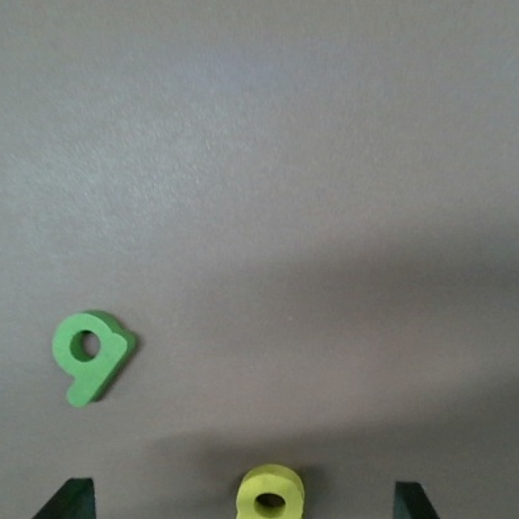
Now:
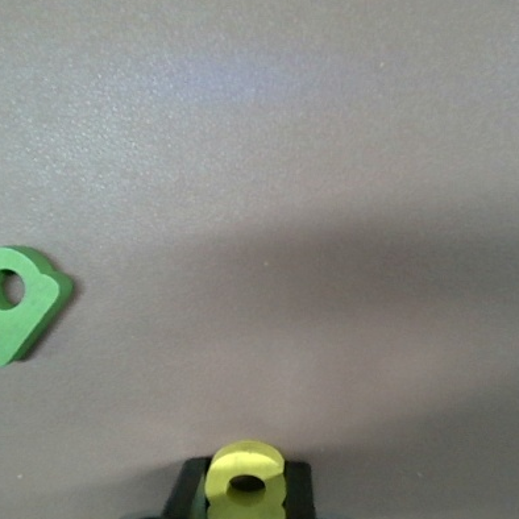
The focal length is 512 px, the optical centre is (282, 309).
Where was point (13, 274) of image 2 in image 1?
[91, 333]
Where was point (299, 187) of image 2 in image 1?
[313, 256]
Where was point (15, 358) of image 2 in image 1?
[92, 400]
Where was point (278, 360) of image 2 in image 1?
[302, 395]
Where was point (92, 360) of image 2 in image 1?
[152, 399]
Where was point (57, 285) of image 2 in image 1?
[125, 341]
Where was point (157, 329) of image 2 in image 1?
[203, 373]
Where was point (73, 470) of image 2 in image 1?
[137, 490]
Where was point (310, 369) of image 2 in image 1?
[328, 402]
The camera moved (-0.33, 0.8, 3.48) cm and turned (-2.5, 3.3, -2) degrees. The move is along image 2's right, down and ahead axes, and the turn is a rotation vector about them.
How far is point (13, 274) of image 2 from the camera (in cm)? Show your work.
Match in image 1: (91, 333)
Lens distortion: small
With the camera's turn undone = (91, 333) rotated by (2.5, -3.3, 2) degrees = (56, 304)
Parallax in x = 56 - 13 = 43 px
Pixels from centre = 56 - 282 = -226 px
Depth = (focal length × move right - pixels from centre × move ahead) / parallax = (512 × (-0.33) - (-226) × 3.48) / 43 = (-168.96 - (-786.48)) / 43 = 617.52 / 43 = 14.4 cm
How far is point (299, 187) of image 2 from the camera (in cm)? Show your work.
Match in image 1: (313, 256)
Lens distortion: small
With the camera's turn undone = (313, 256) rotated by (2.5, -3.3, 2) degrees = (286, 234)
Parallax in y = 234 - 187 = 47 px
Pixels from centre = 234 - 309 = -75 px
Depth = (focal length × move down - pixels from centre × move ahead) / parallax = (512 × 0.8 - (-75) × 3.48) / 47 = (409.6 - (-261)) / 47 = 670.6 / 47 = 14.3 cm
